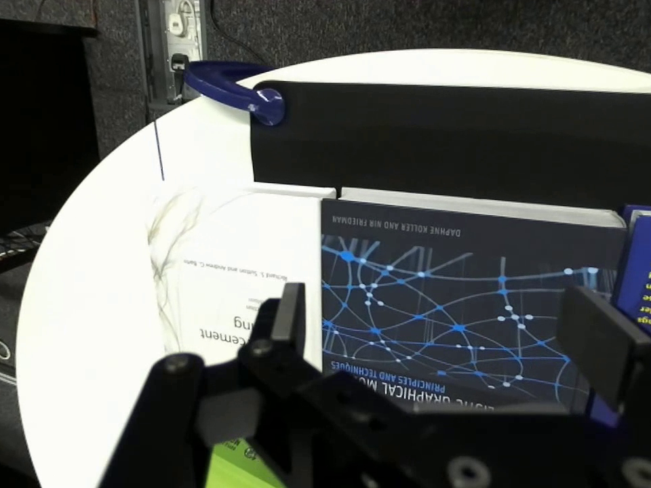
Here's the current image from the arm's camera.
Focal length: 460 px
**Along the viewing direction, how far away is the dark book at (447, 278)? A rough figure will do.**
14 in

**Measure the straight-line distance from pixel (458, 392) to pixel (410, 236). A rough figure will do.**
5 in

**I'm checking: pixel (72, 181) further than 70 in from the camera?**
Nope

